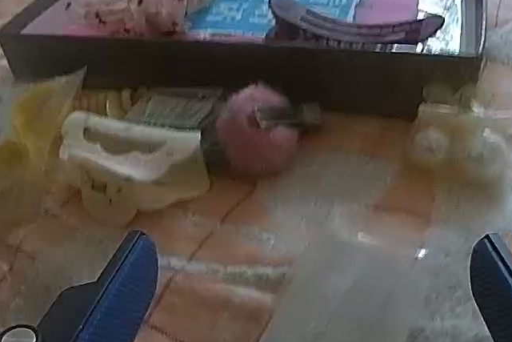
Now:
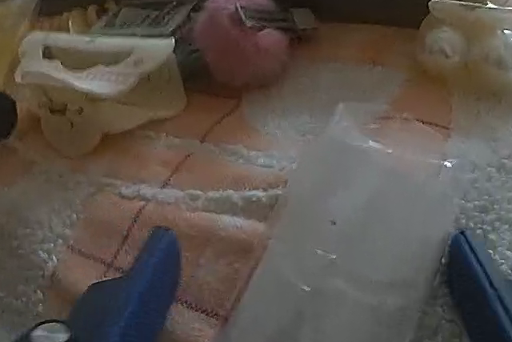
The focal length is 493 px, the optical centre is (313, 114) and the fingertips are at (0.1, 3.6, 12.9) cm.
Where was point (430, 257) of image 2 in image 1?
[402, 327]
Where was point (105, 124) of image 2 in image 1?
[139, 202]
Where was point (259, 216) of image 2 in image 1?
[268, 289]
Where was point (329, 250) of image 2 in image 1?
[321, 322]
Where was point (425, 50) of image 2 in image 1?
[414, 147]
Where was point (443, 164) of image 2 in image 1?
[419, 253]
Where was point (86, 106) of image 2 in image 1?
[124, 187]
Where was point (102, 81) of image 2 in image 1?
[138, 167]
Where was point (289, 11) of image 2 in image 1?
[299, 107]
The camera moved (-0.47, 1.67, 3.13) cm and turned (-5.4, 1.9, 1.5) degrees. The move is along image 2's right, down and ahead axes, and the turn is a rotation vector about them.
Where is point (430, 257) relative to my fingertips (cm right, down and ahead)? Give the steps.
In image 1: (402, 327)
Lens distortion: large, but it mostly cancels out here
Without the rotation = (402, 327) rotated by (5.4, -1.9, -1.5) degrees = (387, 271)
Disparity in x = 387 - 430 = -43 px
Pixels from centre = 387 - 313 = 74 px
Depth = (focal length * move right - pixels from centre * move ahead) / disparity = (493 * (-0.47) - 74 * 3.13) / (-43) = (-231.71 - 231.62) / (-43) = -463.33 / (-43) = 10.8 cm
Right of the camera ≈ 2.7 cm
Down from the camera ≈ 3.3 cm
Offset = (right, down, depth) - fingertips = (2.7, 3.3, 10.8) - (0.1, 3.6, 12.9) = (2.6, -0.3, -2.1) cm
Between the fingers? maybe
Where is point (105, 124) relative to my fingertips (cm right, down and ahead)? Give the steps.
In image 1: (139, 202)
Lens distortion: too large to triangulate
Depth ≈ 15.8 cm
Right of the camera ≈ -7.1 cm
Down from the camera ≈ 0.4 cm
Offset = (right, down, depth) - fingertips = (-7.1, 0.4, 15.8) - (0.1, 3.6, 12.9) = (-7.2, -3.2, 2.9) cm
Between the fingers? no
